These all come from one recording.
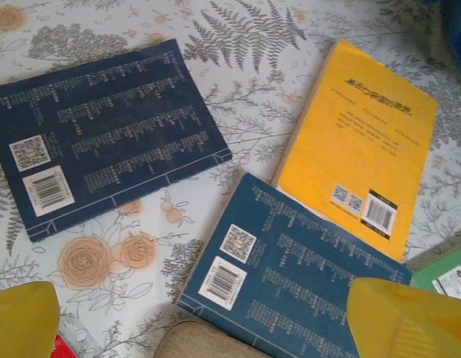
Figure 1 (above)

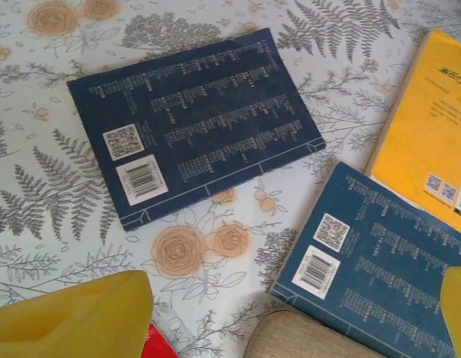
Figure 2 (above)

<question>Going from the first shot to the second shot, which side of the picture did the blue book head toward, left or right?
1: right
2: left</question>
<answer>1</answer>
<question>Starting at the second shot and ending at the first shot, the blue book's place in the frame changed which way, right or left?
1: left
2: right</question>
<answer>1</answer>
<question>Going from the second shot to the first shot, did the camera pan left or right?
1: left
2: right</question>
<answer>2</answer>
